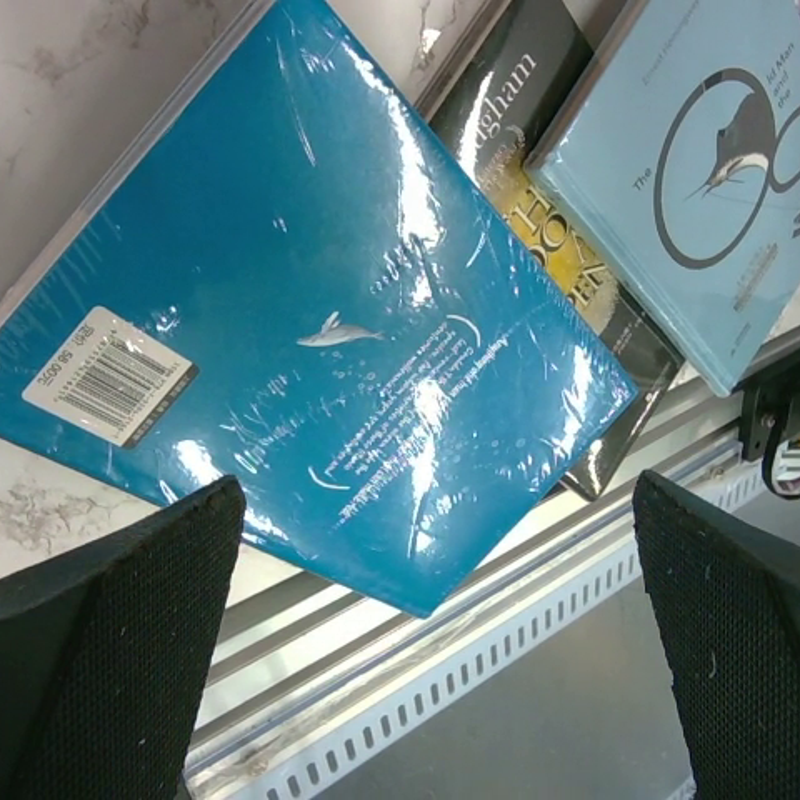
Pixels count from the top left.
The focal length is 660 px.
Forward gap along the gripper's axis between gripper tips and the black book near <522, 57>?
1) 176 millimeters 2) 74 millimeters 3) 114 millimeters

1

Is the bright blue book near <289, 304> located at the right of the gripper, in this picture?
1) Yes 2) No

2

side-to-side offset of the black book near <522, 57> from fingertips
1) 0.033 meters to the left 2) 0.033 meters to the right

2

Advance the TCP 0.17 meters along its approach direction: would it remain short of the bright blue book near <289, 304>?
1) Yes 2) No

2

